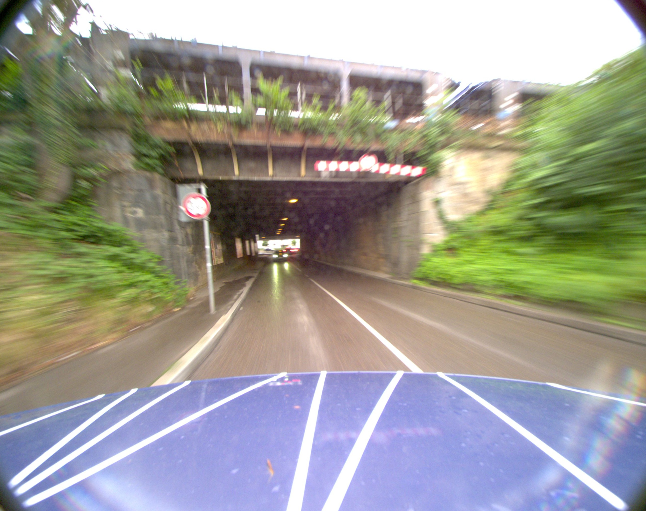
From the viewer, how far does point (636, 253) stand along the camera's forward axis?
4.03 metres

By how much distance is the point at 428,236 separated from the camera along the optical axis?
873cm

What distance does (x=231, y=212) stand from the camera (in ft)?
49.9

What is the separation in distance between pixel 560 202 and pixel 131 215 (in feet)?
36.6

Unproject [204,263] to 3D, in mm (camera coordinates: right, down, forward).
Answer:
(-5499, 262, 10400)

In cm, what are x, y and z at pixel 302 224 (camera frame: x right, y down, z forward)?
(-265, -409, 2801)

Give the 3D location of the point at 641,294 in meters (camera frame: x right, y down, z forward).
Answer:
(4.92, 0.57, 3.52)

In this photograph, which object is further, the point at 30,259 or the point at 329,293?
the point at 329,293

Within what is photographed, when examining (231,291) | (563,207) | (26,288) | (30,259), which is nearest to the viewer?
(26,288)

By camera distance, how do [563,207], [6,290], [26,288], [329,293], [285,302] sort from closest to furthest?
[6,290] < [26,288] < [563,207] < [285,302] < [329,293]

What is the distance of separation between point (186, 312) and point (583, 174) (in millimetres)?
10610

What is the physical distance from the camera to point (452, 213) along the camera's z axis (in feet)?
29.2

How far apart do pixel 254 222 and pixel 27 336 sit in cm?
2122

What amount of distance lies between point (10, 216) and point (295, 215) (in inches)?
592

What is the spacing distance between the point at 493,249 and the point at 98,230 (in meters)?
11.0

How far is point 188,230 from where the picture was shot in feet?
28.9

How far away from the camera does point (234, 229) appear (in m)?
19.4

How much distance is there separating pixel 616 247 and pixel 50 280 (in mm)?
10788

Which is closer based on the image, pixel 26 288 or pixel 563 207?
pixel 26 288

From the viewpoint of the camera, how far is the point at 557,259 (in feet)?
18.3

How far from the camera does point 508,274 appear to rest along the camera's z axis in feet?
18.9

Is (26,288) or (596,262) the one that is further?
(596,262)

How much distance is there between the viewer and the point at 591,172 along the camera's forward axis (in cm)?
500
